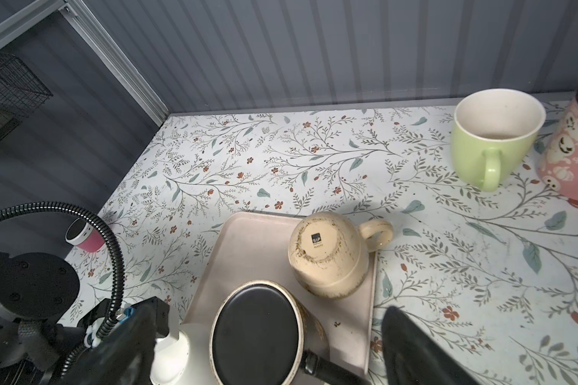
A curtain is lowered over the photo from its top edge. Which of the beige mug at x=329, y=249 or the light green mug at x=497, y=116 gets covered first?
The light green mug.

Would the light green mug at x=497, y=116 have to move leftward in the image to sit directly above or below the black mug at x=272, y=367?
Yes.

Consider two claims. First: the black mug at x=272, y=367 is farther from the lens than the light green mug at x=497, y=116. Second: the light green mug at x=497, y=116 is farther from the lens than the black mug at x=272, y=367. Which one is wrong, the first claim or the second claim?
The first claim.

Which direction, right or left, is a sideways-moving arm going if it passes over the light green mug at x=497, y=116 before the black mug at x=272, y=367?
Left.

From the camera's view, if a tape measure were pulled out from the gripper to reach the beige mug at x=329, y=249, which way would it extend, left or right?
Right.

